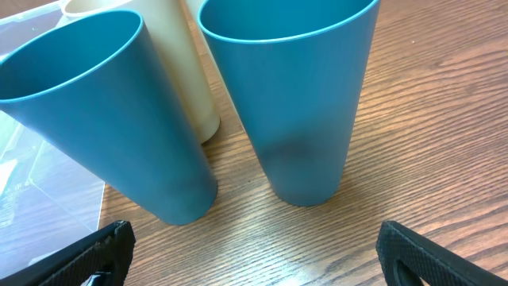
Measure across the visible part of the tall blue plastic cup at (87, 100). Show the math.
Actual size ≈ 13.1 cm
Edges: (55, 29), (134, 201)
Size in the image = sqrt((134 - 55)^2 + (201 - 29)^2) = 189 px
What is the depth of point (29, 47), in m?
0.161
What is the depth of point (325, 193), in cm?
21.7
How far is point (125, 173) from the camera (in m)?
0.167
